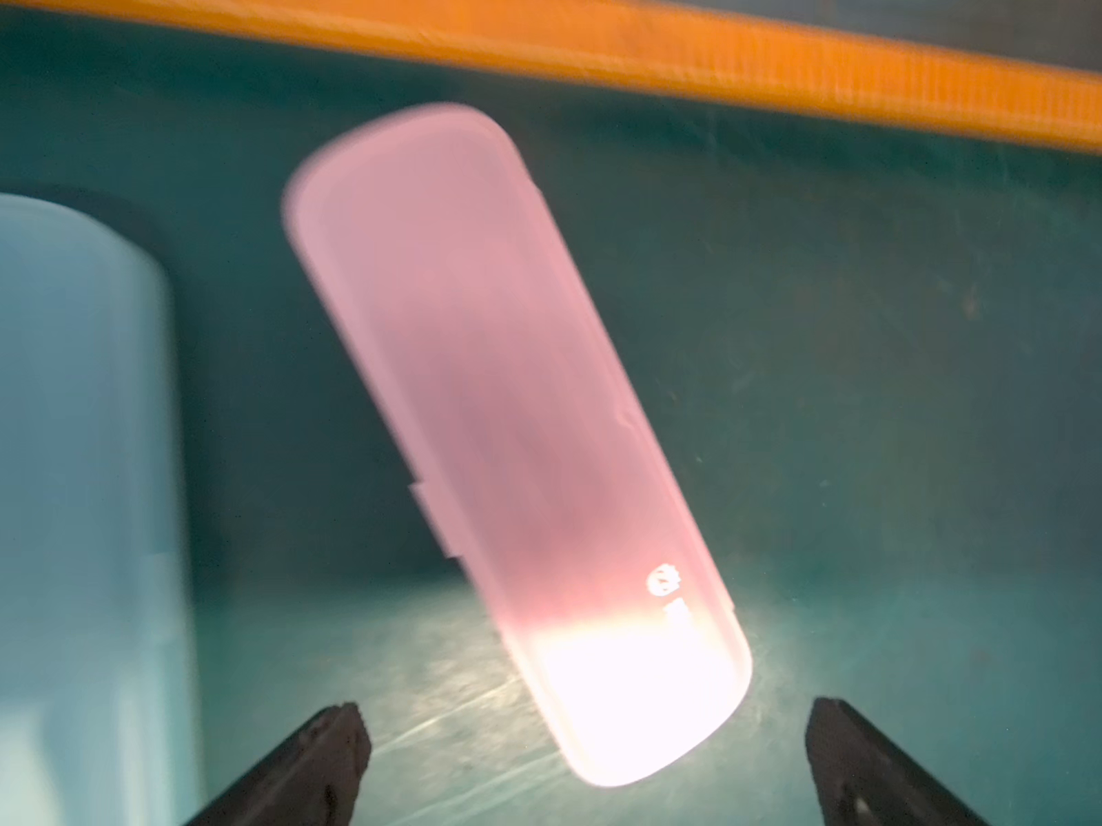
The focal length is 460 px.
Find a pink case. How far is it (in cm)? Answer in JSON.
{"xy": [426, 242], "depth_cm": 14.5}
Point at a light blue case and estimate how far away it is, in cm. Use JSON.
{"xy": [64, 649], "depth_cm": 13.7}
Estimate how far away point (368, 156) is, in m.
0.14
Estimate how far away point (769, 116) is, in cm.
17.8
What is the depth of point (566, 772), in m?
0.17
